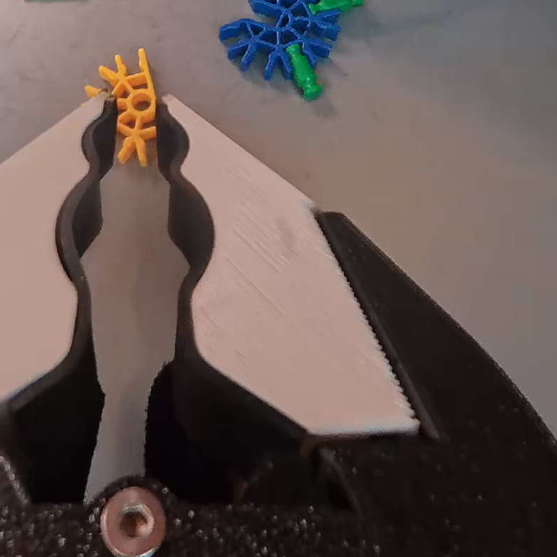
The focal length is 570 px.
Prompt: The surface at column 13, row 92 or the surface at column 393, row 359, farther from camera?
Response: The surface at column 13, row 92

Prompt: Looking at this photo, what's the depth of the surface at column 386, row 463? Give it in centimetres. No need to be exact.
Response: 7 cm

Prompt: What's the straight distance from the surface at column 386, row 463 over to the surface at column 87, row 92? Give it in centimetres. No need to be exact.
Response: 14 cm

